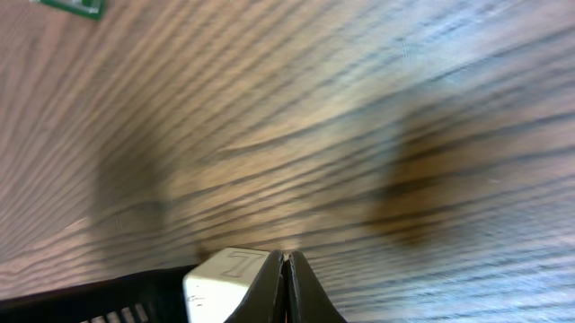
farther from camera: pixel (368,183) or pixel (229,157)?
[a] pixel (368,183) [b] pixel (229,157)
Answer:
b
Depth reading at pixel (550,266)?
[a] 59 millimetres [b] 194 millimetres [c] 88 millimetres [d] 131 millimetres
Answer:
c
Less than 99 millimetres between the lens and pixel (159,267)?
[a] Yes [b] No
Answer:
b
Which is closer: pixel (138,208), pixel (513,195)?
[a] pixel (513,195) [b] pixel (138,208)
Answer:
a
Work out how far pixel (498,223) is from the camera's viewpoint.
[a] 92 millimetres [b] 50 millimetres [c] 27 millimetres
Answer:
a
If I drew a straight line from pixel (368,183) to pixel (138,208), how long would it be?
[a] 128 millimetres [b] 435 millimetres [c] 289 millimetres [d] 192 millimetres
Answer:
a
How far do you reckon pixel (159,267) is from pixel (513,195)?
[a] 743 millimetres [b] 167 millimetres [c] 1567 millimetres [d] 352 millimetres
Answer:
b
